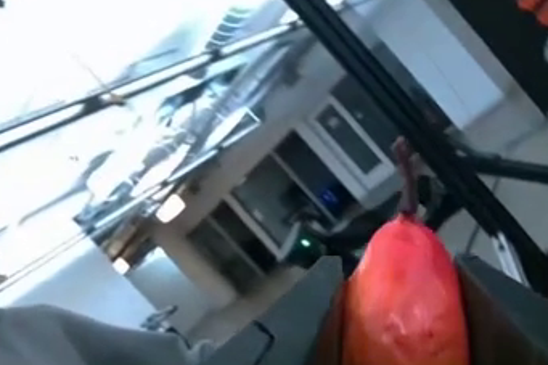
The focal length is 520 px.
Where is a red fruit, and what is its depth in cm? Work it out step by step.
Position in the image: (404, 330)
Opposite edges: (350, 277), (458, 282)
Span in pixels = √((458 - 350)² + (282 - 277)²) = 108 px
Real span ≈ 2.0 cm
Depth = focal length × real span / span in pixels = 520 × 2.0 / 108 = 9.6 cm
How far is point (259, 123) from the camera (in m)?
5.615
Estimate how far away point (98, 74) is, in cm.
430.5
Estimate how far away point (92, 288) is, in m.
4.987
